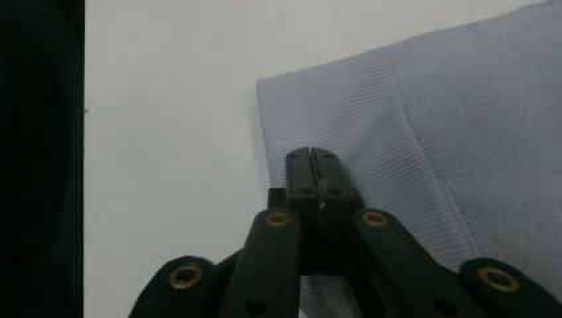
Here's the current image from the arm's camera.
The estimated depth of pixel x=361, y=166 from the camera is 96 millimeters.
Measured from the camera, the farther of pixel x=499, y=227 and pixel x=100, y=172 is pixel x=100, y=172.
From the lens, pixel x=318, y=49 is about 148 millimeters away.
